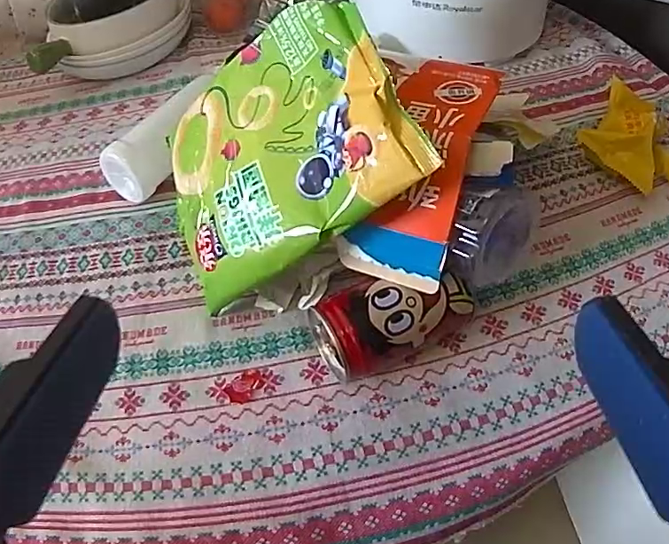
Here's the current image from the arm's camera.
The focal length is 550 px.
range to the white tube located at (148, 150)	0.390 meters.
the red can located at (387, 319) depth estimate	0.288 meters.
line length the patterned tablecloth located at (33, 265) to pixel (123, 152)	0.114 meters.
more distant: the yellow wrapper located at (635, 137) or pixel (403, 237)	The yellow wrapper located at (635, 137).
depth reading for the green snack bag located at (281, 150)	0.289 meters.
